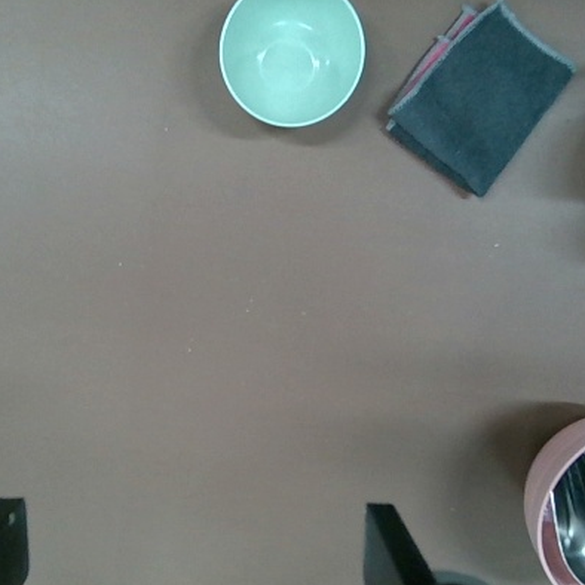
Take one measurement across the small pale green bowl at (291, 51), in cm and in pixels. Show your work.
Physical size ≈ 12.1 cm
Edges: (220, 50), (364, 50)
Apparent size = 364 − 220 = 144 px
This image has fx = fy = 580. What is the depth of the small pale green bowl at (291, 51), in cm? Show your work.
Depth = focal length × physical size / apparent size = 580 × 12.1 / 144 = 48.7 cm
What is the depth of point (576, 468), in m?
0.545
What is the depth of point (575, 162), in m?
0.541
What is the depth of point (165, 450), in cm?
59.6
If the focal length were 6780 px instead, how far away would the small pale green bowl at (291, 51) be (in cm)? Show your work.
Depth = focal length × physical size / apparent size = 6780 × 12.1 / 144 = 569.7 cm
